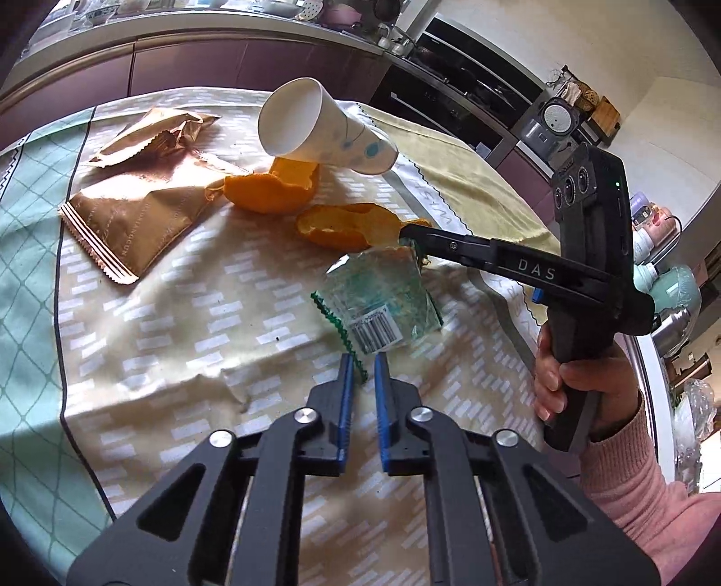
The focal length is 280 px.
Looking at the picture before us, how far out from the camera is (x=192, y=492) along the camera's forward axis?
0.05m

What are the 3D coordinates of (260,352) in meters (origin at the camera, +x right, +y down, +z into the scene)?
(-0.045, 0.026, 0.113)

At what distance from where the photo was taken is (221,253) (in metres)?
0.13

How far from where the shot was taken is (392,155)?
18.4cm

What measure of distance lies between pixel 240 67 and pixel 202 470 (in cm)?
84.7

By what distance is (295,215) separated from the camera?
0.17 meters

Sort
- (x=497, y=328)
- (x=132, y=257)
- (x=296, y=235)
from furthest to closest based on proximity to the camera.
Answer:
(x=497, y=328) > (x=296, y=235) > (x=132, y=257)

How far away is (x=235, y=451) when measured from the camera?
0.06m

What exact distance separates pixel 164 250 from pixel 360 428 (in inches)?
5.06

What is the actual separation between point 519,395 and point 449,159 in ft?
1.24

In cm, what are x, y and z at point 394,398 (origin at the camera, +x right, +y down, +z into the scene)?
(1.1, 3.8, 9.3)

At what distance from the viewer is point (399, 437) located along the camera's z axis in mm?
74

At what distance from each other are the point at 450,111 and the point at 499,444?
1.67 metres

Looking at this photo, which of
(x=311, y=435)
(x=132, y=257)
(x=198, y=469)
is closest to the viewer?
(x=198, y=469)

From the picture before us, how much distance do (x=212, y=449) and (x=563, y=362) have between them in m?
0.20

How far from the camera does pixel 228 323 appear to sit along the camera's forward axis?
0.11 metres

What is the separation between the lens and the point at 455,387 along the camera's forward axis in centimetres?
15.3

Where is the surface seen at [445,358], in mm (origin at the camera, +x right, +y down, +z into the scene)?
(49, 40, 159)

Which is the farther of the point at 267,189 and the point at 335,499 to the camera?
the point at 267,189

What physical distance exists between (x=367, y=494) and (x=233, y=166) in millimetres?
215

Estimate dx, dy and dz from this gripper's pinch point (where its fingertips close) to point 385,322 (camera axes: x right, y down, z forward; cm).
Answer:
(1.1, -2.0, 0.4)

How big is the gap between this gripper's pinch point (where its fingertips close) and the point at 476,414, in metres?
0.08

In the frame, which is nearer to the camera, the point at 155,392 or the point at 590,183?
the point at 155,392

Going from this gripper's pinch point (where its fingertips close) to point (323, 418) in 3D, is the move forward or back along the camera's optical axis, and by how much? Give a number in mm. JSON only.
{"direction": "back", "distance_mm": 49}

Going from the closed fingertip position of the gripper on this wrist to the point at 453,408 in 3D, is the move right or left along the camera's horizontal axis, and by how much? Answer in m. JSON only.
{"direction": "right", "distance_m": 0.052}

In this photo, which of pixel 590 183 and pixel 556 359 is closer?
pixel 590 183

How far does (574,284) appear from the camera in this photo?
0.374 feet
